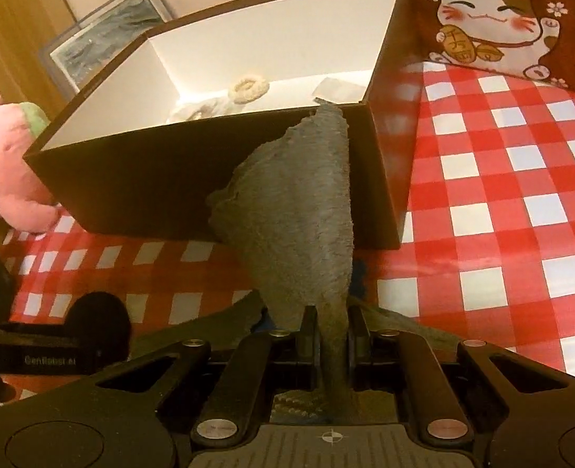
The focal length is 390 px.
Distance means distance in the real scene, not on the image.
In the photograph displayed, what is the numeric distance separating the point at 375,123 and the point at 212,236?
0.177 m

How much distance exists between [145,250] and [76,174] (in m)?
0.094

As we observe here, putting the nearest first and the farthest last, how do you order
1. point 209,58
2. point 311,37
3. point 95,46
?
point 311,37
point 209,58
point 95,46

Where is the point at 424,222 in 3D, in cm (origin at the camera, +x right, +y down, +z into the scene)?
(9.5, -0.8, 26.2)

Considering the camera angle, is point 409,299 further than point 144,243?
No

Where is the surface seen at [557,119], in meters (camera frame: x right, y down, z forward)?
(0.233, -0.100, 0.272)

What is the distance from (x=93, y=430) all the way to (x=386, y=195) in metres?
0.193

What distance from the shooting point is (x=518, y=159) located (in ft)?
0.866

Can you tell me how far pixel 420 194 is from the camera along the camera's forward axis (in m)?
0.279

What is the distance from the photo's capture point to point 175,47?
1.494 feet

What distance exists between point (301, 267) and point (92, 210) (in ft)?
0.958

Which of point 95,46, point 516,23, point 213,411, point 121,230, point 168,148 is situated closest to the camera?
point 213,411

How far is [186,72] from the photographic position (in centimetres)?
48.8

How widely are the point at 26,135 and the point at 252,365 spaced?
48.7cm

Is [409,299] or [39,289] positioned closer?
[409,299]

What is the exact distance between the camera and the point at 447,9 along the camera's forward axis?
0.315 meters

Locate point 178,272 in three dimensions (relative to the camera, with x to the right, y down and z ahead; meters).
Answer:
(-0.090, 0.032, 0.316)

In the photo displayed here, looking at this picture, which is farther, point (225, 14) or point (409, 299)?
point (225, 14)

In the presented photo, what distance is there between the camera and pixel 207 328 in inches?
10.34

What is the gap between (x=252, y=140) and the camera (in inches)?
8.27

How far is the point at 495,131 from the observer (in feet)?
0.952

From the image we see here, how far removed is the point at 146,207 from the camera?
310 millimetres

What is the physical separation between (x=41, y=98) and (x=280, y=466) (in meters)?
0.712
